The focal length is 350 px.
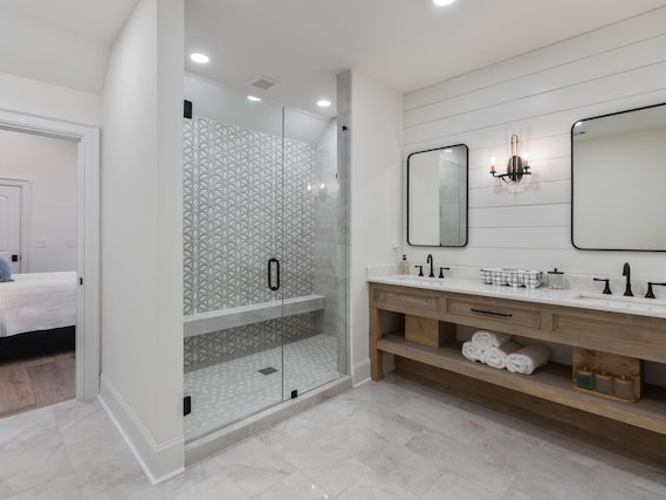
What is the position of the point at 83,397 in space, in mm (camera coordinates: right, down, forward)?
(-1963, 1162, 2806)

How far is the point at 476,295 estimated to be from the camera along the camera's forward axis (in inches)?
95.4

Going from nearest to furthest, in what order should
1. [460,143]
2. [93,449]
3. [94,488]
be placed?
[94,488]
[93,449]
[460,143]

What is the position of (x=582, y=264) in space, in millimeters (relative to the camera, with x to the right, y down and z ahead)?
(1734, 98, 2423)

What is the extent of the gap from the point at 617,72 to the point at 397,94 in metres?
1.71

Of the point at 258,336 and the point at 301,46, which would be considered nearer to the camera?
the point at 301,46

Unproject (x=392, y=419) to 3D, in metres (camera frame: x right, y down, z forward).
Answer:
(0.42, 1.19, 2.47)

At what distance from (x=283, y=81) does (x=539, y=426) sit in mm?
3385

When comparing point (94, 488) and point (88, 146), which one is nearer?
point (94, 488)

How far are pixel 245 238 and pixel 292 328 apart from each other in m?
0.90

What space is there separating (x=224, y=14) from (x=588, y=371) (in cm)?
319

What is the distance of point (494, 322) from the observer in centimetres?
236

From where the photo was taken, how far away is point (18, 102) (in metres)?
2.50

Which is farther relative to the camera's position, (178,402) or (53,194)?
(53,194)

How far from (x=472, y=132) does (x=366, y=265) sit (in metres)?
1.44

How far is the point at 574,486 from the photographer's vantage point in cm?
179

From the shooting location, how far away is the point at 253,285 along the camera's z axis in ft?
9.63

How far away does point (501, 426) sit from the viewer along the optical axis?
2.37 m

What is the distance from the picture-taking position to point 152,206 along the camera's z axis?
1.86 meters

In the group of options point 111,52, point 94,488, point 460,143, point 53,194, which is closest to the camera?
point 94,488

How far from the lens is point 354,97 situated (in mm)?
2994

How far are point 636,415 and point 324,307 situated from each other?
2194 millimetres

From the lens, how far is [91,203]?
9.16 ft
